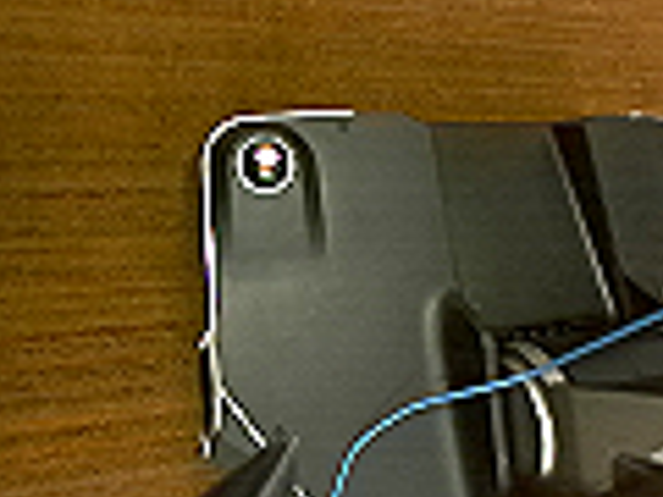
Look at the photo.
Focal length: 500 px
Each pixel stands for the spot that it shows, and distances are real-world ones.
Point <74, 461> and point <604, 378> are 64.8 cm apart.
When point <533, 212> and point <2, 345> are compared by camera distance, the farther is point <2, 345>.
From the viewpoint of this photo, point <74, 461> is 67.7 cm away.
Out of point <604, 378> and point <91, 57>, closest to the camera is point <604, 378>.
Measured in 3D, the distance from point <593, 196> to point <533, 212> is 7.0 cm.
By my estimate, point <538, 151> is 59.2 cm from the camera.
Measured in 3D, the distance from point <91, 57> to point <538, 151> is 64.3 cm.
Along the camera's viewing axis, point <593, 196> is 54.8 cm out.
